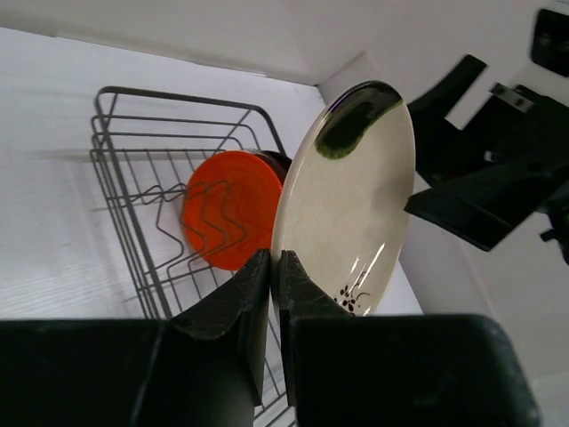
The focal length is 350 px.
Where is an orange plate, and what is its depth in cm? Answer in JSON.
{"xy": [234, 189], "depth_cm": 43.4}
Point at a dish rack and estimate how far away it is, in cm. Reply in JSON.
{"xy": [153, 137], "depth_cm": 49.2}
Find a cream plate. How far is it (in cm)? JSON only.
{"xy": [348, 182], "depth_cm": 19.5}
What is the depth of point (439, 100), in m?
0.284
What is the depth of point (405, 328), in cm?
3.3
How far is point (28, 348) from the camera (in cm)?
3.2
